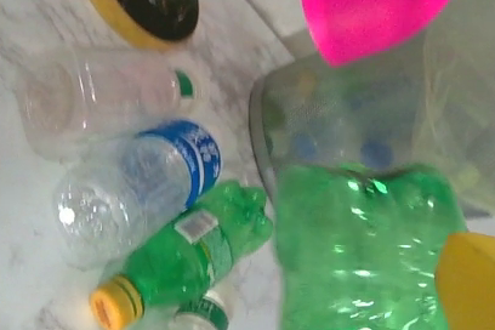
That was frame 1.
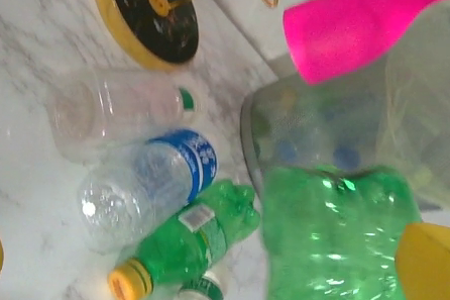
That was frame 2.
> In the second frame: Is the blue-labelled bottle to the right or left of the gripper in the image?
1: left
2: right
1
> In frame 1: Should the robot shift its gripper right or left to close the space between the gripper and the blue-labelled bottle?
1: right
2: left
2
